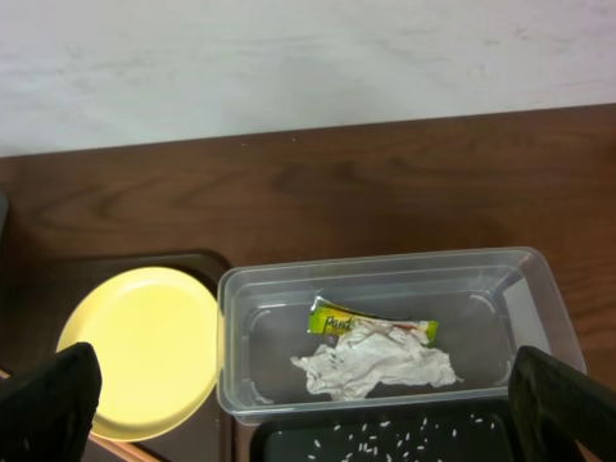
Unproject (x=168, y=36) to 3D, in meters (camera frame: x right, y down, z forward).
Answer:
(-0.155, -0.217, 0.458)

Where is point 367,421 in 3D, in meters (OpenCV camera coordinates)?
(0.062, 0.197, 0.432)

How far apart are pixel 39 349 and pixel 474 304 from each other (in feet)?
1.656

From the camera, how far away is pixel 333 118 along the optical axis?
60.7cm

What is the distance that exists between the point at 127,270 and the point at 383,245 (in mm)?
321

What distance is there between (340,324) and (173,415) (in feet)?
0.659

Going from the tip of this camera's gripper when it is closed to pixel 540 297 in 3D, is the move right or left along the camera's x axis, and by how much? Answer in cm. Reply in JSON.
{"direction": "right", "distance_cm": 22.8}

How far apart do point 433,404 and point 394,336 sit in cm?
8.1

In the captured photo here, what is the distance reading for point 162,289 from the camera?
19.62 inches

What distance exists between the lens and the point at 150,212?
0.555 metres

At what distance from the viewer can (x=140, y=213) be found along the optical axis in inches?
21.79

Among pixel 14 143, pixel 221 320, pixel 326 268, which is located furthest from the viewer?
pixel 14 143

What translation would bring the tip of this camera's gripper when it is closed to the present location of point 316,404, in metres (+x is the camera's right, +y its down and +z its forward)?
(0.009, 0.110, 0.251)

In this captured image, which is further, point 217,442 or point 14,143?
point 14,143

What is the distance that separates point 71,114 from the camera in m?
0.542

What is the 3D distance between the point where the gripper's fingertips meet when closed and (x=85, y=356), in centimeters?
4.7

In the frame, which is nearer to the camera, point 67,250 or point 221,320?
point 221,320

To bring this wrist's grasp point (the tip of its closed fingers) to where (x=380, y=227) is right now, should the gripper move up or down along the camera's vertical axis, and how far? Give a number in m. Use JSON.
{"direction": "up", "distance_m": 0.039}

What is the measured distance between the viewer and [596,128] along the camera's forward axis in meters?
0.619

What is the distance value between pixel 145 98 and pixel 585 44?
0.570 meters

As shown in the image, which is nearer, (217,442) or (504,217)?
(217,442)

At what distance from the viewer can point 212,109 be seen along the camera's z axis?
564mm

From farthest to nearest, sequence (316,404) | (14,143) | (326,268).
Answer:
(14,143)
(326,268)
(316,404)

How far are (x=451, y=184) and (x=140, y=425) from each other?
0.479 meters

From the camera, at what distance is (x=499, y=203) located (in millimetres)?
559

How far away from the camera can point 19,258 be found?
0.523 metres

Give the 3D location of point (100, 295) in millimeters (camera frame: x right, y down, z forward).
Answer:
(-243, 76, 482)
